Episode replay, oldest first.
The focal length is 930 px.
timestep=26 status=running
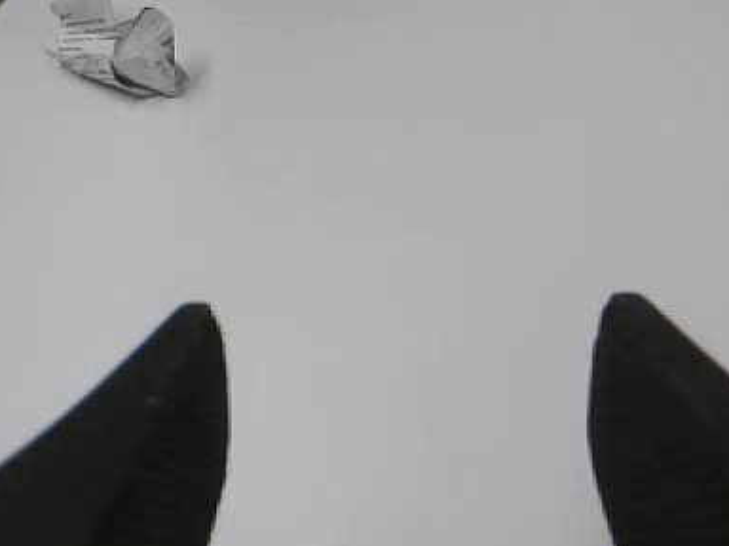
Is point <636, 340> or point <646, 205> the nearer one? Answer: point <636, 340>
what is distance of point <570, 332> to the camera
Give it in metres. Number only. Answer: 0.375
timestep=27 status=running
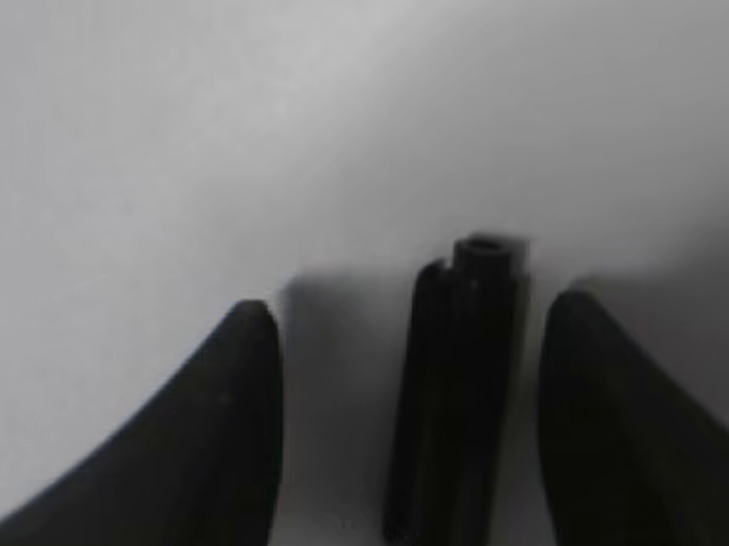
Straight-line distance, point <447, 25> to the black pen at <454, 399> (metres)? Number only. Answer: 0.048
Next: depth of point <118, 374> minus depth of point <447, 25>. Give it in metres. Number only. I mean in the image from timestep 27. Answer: 0.024
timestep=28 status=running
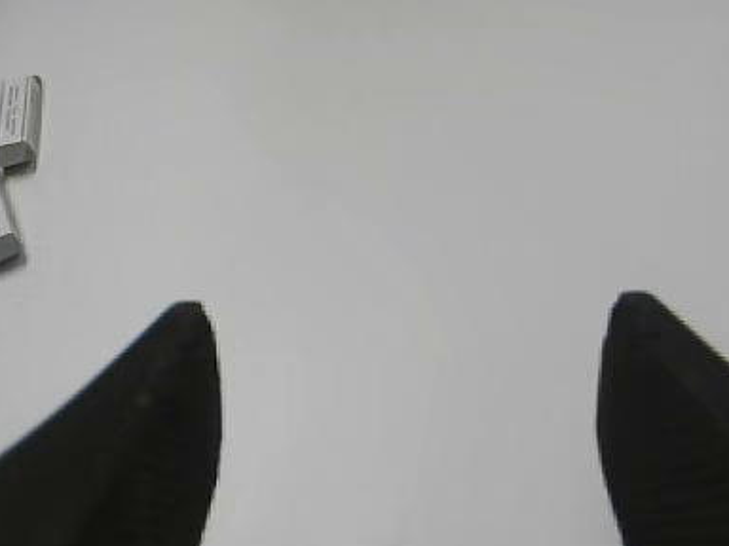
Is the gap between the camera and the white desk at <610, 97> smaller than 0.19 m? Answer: No.
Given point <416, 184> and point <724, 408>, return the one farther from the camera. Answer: point <416, 184>
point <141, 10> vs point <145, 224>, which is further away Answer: point <141, 10>
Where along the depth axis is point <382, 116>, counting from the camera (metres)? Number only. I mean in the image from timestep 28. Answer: 0.438
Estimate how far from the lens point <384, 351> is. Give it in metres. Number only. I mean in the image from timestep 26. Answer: 0.381
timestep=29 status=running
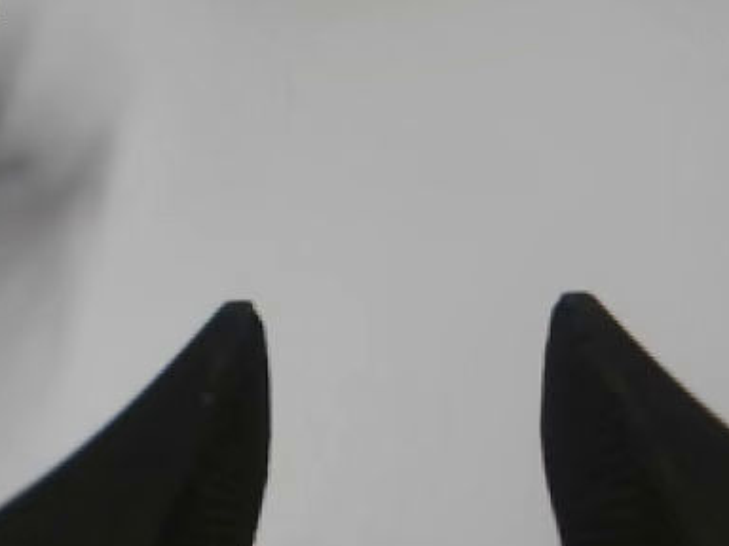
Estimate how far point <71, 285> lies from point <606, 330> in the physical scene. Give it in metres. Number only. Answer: 0.323
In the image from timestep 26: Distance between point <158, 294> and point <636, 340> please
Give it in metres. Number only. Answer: 0.326
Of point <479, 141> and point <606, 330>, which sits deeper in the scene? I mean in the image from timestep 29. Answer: point <479, 141>
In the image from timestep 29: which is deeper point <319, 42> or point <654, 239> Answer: point <319, 42>
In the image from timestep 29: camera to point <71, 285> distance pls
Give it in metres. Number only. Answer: 0.394
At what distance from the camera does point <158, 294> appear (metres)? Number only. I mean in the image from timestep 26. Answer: 0.408
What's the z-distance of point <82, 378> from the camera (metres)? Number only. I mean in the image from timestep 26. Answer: 0.391
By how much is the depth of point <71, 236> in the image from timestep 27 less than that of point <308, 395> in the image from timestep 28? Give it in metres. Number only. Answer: 0.231
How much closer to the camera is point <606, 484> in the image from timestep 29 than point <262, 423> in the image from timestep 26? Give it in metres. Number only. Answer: 0.277
